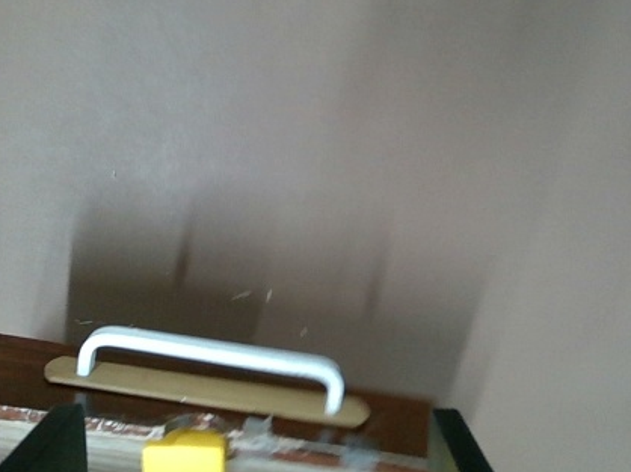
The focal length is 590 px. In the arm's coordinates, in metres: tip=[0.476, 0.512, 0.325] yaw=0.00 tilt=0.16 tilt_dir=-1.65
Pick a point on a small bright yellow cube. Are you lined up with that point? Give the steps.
Small bright yellow cube: at (184, 463)
Where the gripper would land: (288, 172)
Gap right in the image ≈ -0.064 m
Gap up in the image ≈ -0.146 m
Image right, in the arm's axes = (cos(yaw), sin(yaw)) = (cos(0.00), sin(0.00)) = (1.000, 0.000)
Image up, in the arm's axes = (-sin(yaw), cos(yaw)) = (0.000, 1.000)
Move = gap right * image right + gap up * image up = -0.064 * (1.000, 0.000) + (-0.146) * (0.000, 1.000) = (-0.064, -0.146) m
Goal = tip + move = (0.476, 0.512) + (-0.064, -0.146) = (0.412, 0.366) m
Length of the move = sqrt((-0.064)^2 + (-0.146)^2) = 0.159 m
Lined up (within 0.02 m)? 0.159 >= 0.02, so no
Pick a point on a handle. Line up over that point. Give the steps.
Handle: at (283, 362)
Where the gripper would land: (288, 172)
Gap right in the image ≈ -0.002 m
Gap up in the image ≈ -0.087 m
Image right, in the arm's axes = (cos(yaw), sin(yaw)) = (cos(0.00), sin(0.00)) = (1.000, 0.000)
Image up, in the arm's axes = (-sin(yaw), cos(yaw)) = (0.000, 1.000)
Move = gap right * image right + gap up * image up = -0.002 * (1.000, 0.000) + (-0.087) * (0.000, 1.000) = (-0.002, -0.087) m
Goal = tip + move = (0.476, 0.512) + (-0.002, -0.087) = (0.474, 0.425) m
Length of the move = sqrt((-0.002)^2 + (-0.087)^2) = 0.087 m
Lined up before the move (within 0.02 m)? 0.087 >= 0.02, so no
